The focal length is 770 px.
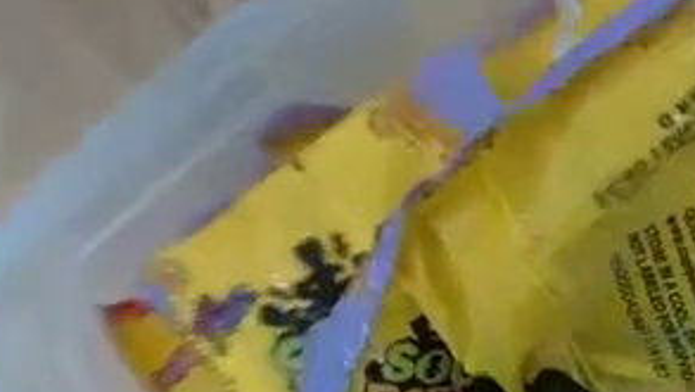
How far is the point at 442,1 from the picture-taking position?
7.24 inches

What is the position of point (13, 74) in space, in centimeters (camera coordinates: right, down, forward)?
(-9.6, -3.4, 24.3)

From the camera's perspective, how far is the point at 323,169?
5.20 inches

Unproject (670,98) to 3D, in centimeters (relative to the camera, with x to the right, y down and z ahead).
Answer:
(4.8, -1.5, 11.0)

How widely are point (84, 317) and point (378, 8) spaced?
0.413 ft

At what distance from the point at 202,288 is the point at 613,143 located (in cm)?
7.7

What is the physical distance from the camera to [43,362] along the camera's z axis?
0.245 m

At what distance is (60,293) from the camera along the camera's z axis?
0.241 metres

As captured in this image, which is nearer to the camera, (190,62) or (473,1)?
(473,1)

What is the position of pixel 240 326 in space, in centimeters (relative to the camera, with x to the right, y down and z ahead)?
(-1.9, 2.4, 14.0)

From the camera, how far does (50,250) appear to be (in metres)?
0.241

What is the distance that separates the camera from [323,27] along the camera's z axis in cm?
19.8

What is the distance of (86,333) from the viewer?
23.7 centimetres

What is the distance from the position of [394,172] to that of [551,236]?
2.7 cm

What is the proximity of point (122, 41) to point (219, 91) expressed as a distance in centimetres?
3.4

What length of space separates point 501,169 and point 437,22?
7.7cm

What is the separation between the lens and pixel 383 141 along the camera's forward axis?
0.127m

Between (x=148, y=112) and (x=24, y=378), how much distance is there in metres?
0.095

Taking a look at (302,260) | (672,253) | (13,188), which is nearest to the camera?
(672,253)

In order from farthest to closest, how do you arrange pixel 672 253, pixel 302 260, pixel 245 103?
pixel 245 103 > pixel 302 260 > pixel 672 253

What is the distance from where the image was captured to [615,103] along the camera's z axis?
112mm

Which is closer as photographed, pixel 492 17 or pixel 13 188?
pixel 492 17
